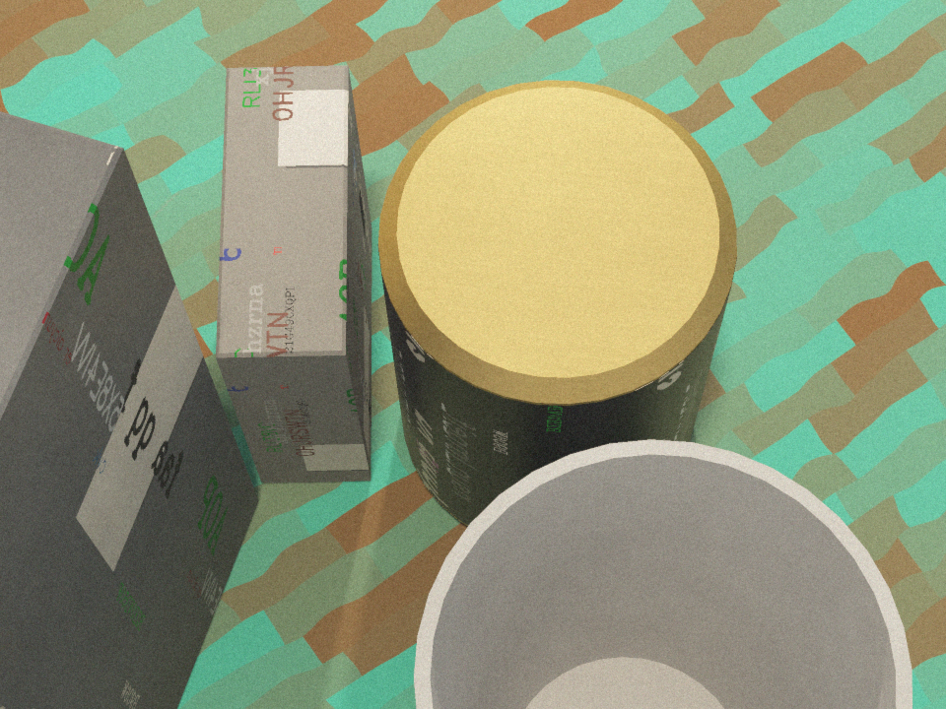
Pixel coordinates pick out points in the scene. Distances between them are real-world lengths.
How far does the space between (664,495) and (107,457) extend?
11.1 centimetres

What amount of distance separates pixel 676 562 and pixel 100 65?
0.23 m

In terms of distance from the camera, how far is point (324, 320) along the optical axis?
411 mm

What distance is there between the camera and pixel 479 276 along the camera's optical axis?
15.29 inches

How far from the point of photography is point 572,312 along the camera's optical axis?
38.5 centimetres

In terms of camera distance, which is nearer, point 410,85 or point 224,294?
point 224,294

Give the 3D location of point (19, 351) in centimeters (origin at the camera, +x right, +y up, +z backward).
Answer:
(-7.0, 0.1, -29.8)

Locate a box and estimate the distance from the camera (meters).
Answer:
(296, 274), 0.415 meters

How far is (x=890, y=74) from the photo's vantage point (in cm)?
53.1

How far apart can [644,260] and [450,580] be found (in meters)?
0.08

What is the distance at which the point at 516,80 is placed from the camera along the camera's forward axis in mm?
532

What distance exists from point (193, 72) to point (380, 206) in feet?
0.22

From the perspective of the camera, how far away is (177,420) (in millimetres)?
391

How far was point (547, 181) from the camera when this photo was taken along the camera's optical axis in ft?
1.30

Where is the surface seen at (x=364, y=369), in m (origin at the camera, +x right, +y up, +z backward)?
(-0.027, -0.004, -0.469)

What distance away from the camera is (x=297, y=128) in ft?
1.41

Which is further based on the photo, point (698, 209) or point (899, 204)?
point (899, 204)

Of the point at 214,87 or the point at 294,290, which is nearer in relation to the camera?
the point at 294,290
